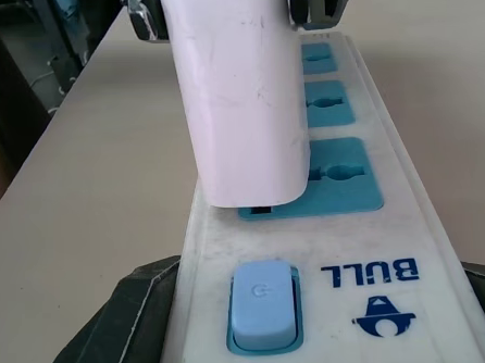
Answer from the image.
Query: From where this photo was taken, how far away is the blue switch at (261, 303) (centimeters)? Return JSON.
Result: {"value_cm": 7.2}
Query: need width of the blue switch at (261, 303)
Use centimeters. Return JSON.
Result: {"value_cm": 1.1}
